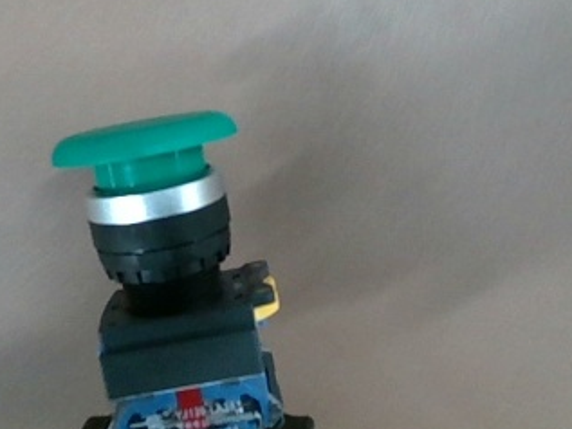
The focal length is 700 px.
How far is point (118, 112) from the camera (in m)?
0.205
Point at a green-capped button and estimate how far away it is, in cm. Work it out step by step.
Position in the image: (145, 155)
Opposite edges: (141, 122), (152, 189)
Size in the image = √((152 − 141)² + (189 − 122)²) = 68 px
Real size ≈ 1.4 cm
Depth = focal length × real size ÷ size in the image = 700 × 1.4 ÷ 68 = 14.4 cm
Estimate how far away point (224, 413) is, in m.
0.144
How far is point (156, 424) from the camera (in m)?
0.144
